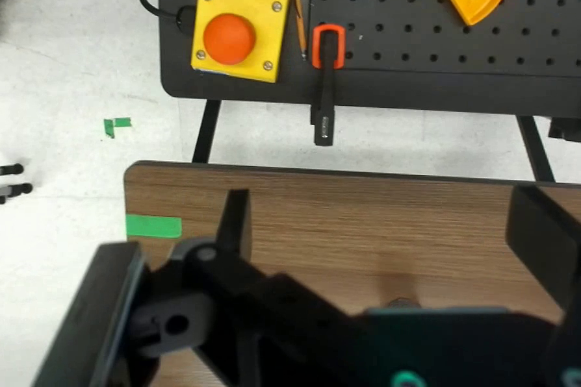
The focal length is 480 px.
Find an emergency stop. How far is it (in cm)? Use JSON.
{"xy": [231, 39], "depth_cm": 35.3}
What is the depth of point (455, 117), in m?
1.18
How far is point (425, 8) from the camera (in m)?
0.42
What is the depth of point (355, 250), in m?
0.52
